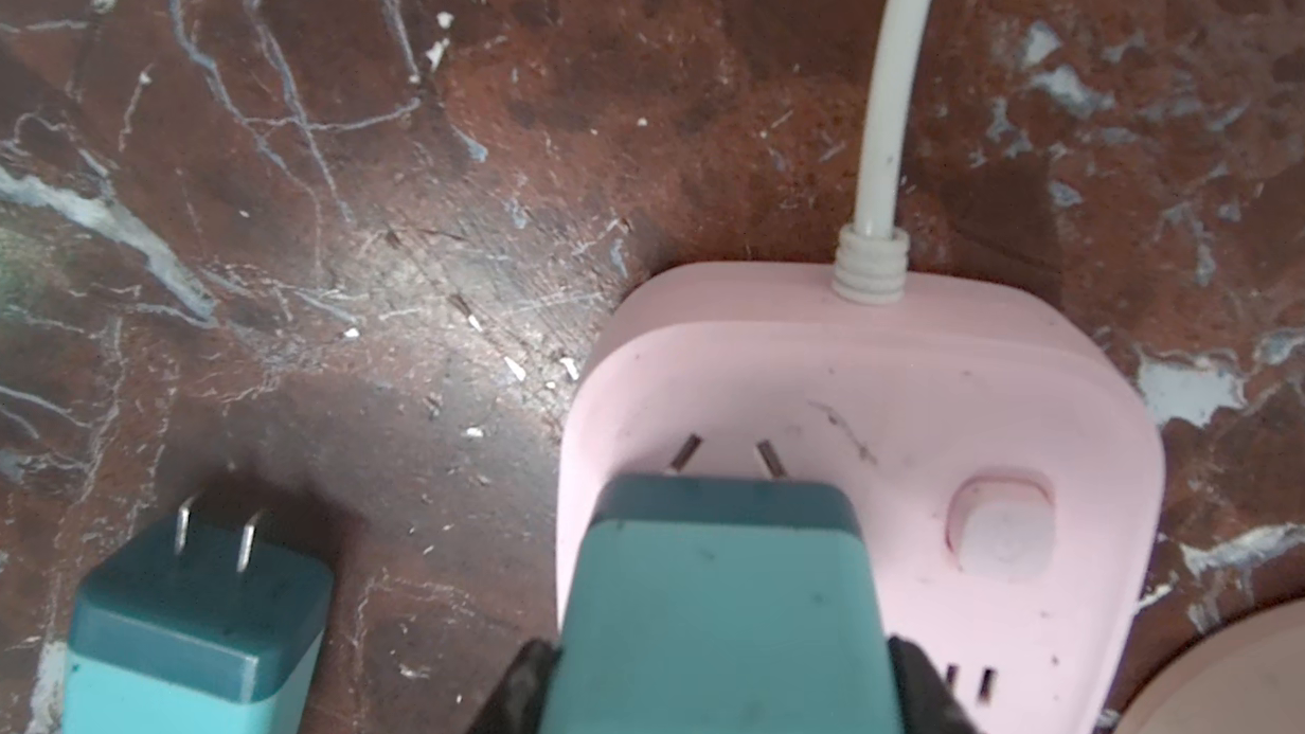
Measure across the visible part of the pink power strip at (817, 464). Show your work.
Actual size ~ 9.6 cm
Opposite edges: (585, 373), (1139, 591)
Size in the image = sqrt((1139 - 585)**2 + (591 - 373)**2) = 595 px
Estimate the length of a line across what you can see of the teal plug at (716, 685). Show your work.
Actual size ~ 3.9 cm
Opposite edges: (550, 685), (895, 685)
Size in the image = 895 - 550 = 345 px
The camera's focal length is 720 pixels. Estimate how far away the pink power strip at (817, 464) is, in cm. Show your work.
Depth = focal length * actual size / size in the image = 720 * 9.6 / 595 = 11.6 cm
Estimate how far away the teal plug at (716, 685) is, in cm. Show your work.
Depth = focal length * actual size / size in the image = 720 * 3.9 / 345 = 8.1 cm
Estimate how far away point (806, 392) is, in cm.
10.8
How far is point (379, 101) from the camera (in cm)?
12.9
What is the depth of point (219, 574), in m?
0.149
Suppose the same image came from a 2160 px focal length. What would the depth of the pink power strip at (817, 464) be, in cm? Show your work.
Depth = focal length * actual size / size in the image = 2160 * 9.6 / 595 = 34.9 cm
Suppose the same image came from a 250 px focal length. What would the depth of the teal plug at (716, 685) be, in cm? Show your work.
Depth = focal length * actual size / size in the image = 250 * 3.9 / 345 = 2.8 cm
